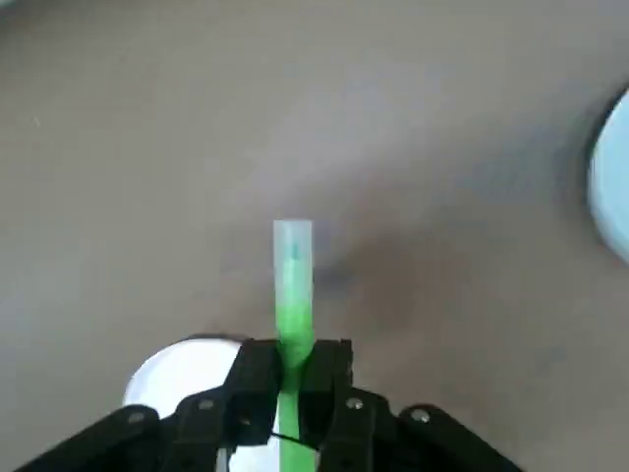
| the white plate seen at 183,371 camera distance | 14.9in |
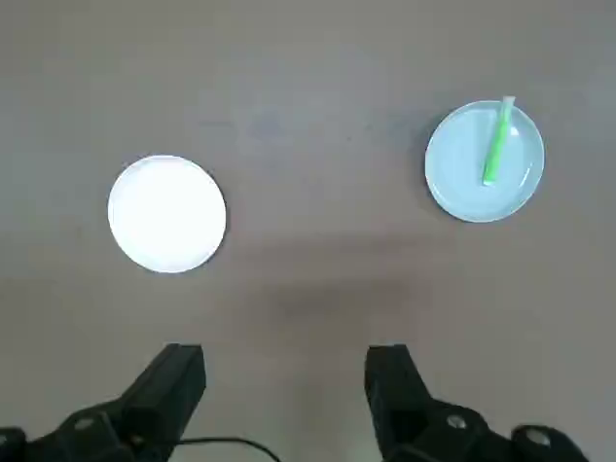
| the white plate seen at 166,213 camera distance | 23.4in |
